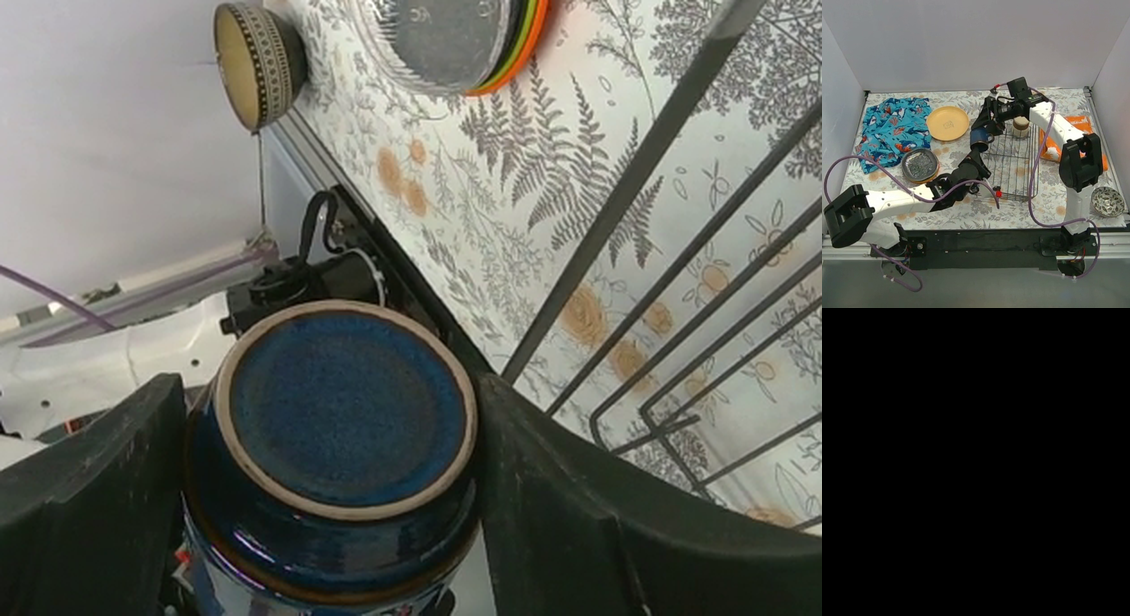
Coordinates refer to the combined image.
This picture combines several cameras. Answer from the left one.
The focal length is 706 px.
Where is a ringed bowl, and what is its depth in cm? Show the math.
Position in the image: (260, 62)
Opposite edges: (248, 6), (277, 119)
Span in the image = √((277 - 248)² + (119 - 6)²) = 117 px
True span ≈ 9.6 cm
Distance = focal length · true span / span in the image = 706 · 9.6 / 117 = 57.9 cm
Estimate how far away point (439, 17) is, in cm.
37.8
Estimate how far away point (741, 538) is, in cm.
6.5
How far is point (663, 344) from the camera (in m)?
0.340
